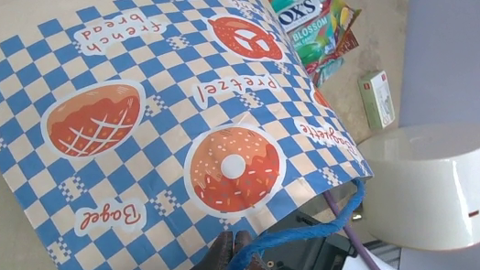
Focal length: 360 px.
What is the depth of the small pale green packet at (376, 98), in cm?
75.1
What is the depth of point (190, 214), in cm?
17.3
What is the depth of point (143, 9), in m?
0.208
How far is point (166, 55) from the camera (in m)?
0.198
